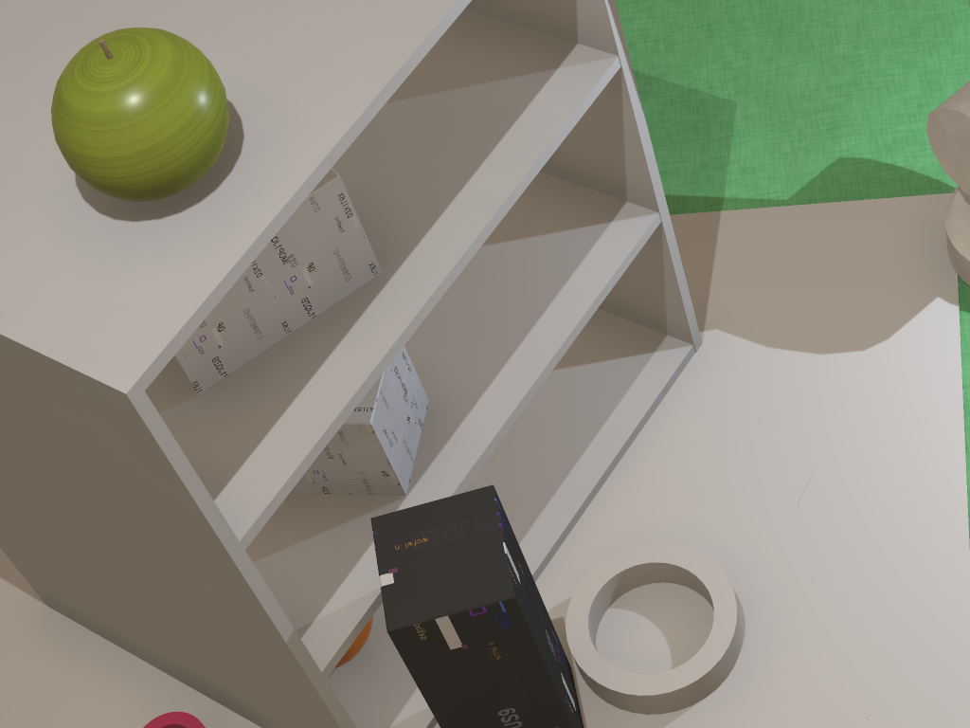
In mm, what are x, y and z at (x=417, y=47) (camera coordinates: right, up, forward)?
(-33, 152, 960)

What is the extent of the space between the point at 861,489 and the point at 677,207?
0.908 ft

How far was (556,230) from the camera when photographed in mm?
1232

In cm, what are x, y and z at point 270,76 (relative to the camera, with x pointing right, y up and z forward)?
(-10.4, 14.0, 97.3)

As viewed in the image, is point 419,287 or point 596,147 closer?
point 419,287

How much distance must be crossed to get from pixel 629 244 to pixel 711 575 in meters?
0.206

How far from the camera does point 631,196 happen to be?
1225 millimetres

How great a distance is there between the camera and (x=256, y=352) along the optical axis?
1044 millimetres

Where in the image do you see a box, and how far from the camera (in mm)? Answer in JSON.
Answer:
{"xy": [472, 616], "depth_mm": 1015}

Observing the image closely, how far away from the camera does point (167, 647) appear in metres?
1.217

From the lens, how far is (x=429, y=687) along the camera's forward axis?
1.062 meters

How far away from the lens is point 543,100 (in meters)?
1.110

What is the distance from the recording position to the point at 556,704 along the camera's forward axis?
1.097 metres

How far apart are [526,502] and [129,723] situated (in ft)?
0.941

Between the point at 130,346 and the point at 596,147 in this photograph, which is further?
the point at 596,147

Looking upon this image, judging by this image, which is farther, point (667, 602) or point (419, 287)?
point (667, 602)

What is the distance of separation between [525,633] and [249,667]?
185mm

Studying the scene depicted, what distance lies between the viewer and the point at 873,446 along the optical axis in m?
1.253
